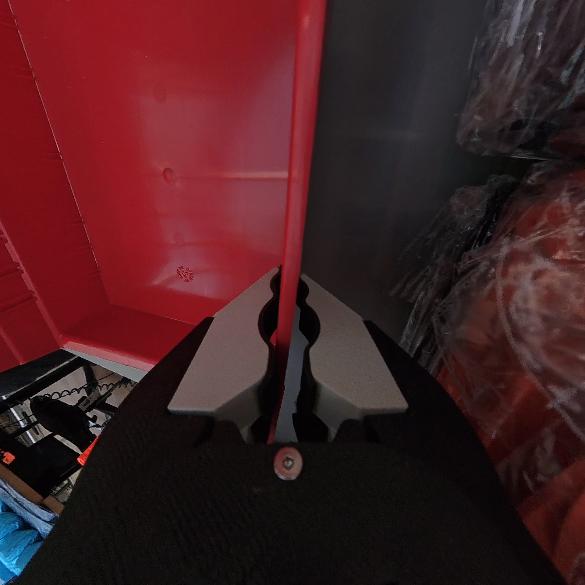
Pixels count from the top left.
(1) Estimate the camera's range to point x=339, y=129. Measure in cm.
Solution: 16.9 cm.
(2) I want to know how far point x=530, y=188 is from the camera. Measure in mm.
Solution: 73 mm.
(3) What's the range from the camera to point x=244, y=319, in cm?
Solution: 9.5 cm.
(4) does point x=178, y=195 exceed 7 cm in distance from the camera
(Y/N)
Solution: Y.
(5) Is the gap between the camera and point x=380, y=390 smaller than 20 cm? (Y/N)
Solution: Y.
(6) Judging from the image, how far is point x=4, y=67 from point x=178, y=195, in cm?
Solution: 11.8 cm.
